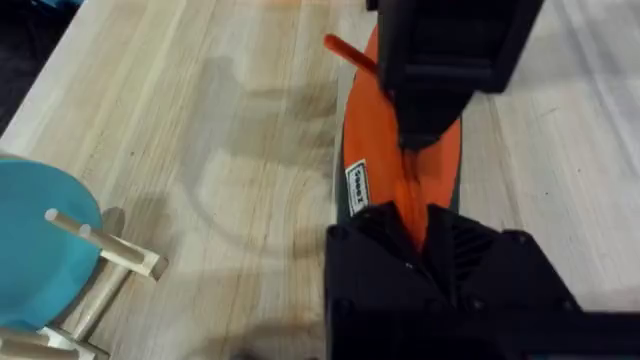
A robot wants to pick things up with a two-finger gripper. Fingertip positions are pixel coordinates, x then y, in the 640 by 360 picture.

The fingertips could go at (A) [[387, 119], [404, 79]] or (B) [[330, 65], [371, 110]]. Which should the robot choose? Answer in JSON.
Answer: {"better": "B", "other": "misses"}

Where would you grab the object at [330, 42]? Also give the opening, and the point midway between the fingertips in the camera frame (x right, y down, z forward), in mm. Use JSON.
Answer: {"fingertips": [[322, 120], [375, 60]], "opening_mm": 50, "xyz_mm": [17, -50, 192]}

